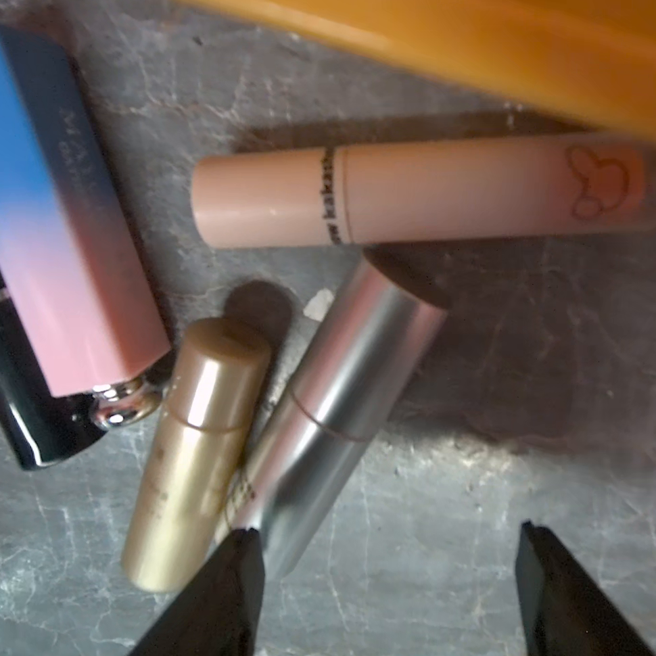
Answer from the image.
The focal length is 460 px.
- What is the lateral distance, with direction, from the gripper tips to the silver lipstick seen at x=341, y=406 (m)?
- left 0.01 meters
